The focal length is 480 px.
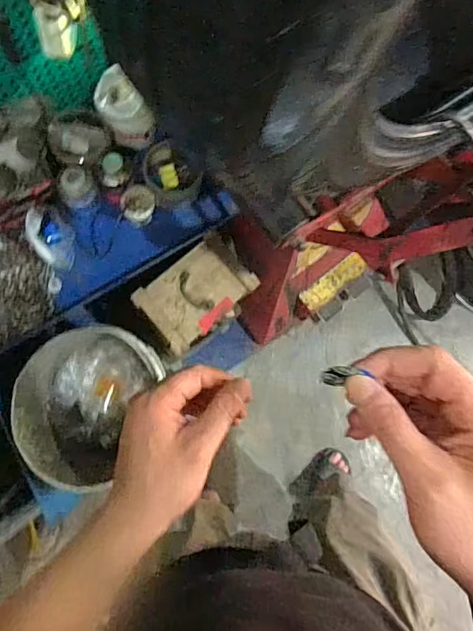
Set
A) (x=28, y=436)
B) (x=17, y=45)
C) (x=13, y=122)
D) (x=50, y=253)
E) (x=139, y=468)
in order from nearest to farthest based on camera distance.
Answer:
1. (x=139, y=468)
2. (x=17, y=45)
3. (x=13, y=122)
4. (x=50, y=253)
5. (x=28, y=436)

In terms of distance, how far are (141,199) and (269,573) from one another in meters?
0.571

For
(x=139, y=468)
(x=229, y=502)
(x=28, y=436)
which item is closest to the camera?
(x=139, y=468)

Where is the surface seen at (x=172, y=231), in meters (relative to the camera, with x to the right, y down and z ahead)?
(-0.123, -0.164, 0.891)

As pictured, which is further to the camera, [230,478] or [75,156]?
[230,478]

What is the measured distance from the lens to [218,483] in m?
1.422

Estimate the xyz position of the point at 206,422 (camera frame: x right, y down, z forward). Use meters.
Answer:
(-0.025, 0.077, 0.394)

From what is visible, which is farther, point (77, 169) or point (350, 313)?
point (350, 313)

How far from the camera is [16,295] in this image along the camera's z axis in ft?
2.665

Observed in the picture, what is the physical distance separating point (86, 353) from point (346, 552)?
2.387 feet

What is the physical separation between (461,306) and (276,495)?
75.6cm

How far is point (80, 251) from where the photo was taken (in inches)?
32.98

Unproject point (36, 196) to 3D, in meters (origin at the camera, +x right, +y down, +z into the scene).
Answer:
(-0.339, -0.203, 0.764)

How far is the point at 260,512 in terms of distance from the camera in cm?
140.9

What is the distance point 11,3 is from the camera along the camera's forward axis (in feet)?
1.785

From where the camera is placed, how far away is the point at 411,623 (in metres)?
0.574

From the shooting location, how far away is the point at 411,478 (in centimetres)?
29.4

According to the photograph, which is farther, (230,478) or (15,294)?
(230,478)

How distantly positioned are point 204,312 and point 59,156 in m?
0.453

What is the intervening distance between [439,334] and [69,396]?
1042 mm

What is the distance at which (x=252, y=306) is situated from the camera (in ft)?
4.137

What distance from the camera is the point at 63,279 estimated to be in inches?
32.93

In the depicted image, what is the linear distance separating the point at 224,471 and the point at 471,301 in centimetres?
86.9
